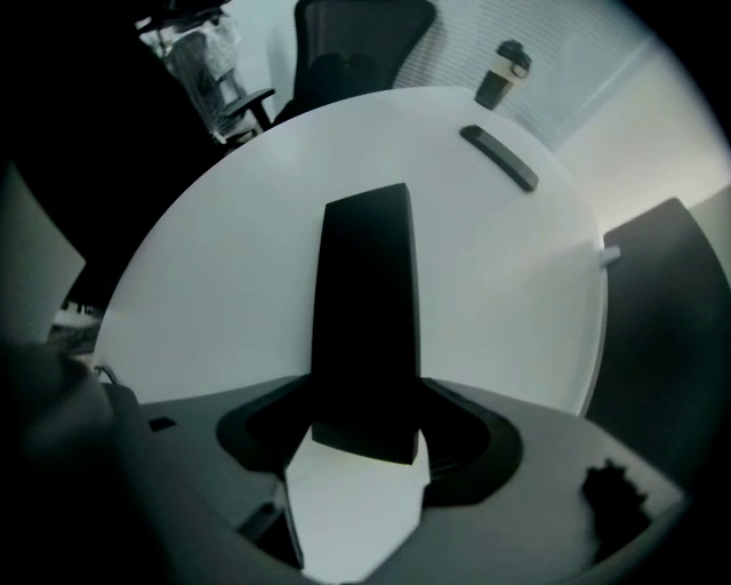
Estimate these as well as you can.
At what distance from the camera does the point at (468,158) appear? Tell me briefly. 18.1 cm from the camera.
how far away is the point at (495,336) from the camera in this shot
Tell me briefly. 12.9 cm or so.
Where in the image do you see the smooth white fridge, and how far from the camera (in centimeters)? This image doesn't seem to have a smooth white fridge in it.
